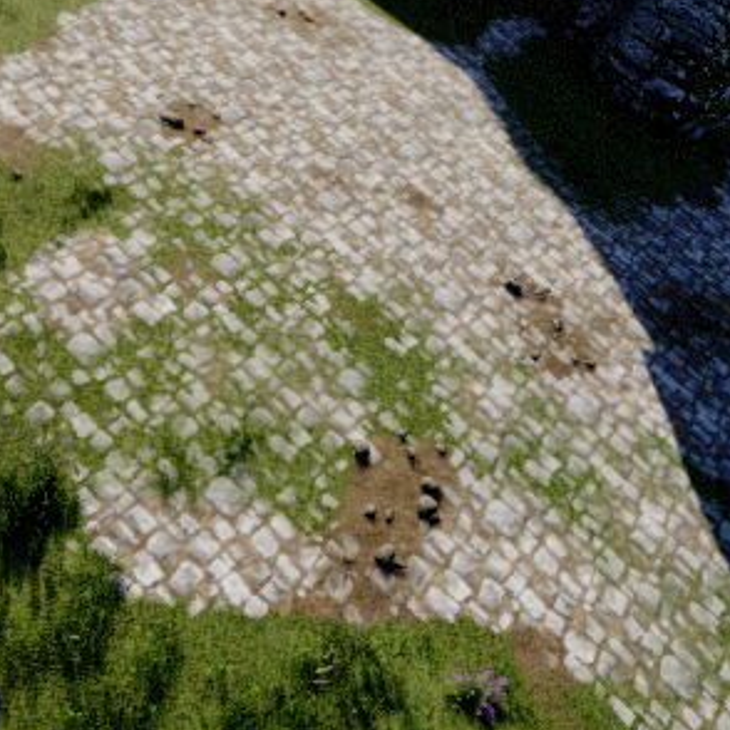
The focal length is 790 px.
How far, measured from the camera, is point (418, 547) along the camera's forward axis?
35.8ft

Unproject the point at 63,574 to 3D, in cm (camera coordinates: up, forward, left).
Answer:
(-227, 907, 339)

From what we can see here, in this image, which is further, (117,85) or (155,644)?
(117,85)

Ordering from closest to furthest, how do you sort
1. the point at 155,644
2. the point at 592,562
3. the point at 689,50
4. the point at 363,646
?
the point at 155,644 → the point at 363,646 → the point at 592,562 → the point at 689,50

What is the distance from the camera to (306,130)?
15.3m

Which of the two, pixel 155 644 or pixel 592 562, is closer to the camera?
pixel 155 644

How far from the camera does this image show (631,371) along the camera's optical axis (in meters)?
14.5

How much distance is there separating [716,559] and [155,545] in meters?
8.17

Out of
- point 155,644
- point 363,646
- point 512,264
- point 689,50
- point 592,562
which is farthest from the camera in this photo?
point 689,50

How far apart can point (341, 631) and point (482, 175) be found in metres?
10.1

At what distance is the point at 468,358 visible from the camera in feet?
43.4

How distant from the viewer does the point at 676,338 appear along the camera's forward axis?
15.6m

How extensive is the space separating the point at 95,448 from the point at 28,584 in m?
1.76

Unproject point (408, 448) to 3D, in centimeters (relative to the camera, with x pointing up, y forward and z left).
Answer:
(-108, 1167, -57)

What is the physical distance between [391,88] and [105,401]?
1044cm

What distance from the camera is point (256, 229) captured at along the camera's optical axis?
43.3 feet

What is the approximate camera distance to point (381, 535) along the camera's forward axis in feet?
35.5

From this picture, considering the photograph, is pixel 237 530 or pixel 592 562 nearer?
pixel 237 530

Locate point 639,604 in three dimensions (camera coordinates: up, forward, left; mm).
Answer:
(-3079, 11701, -3610)

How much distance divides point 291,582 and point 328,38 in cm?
1273

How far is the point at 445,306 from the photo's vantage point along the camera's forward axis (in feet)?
45.1

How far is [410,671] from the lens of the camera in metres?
9.86

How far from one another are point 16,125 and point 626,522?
37.7 ft
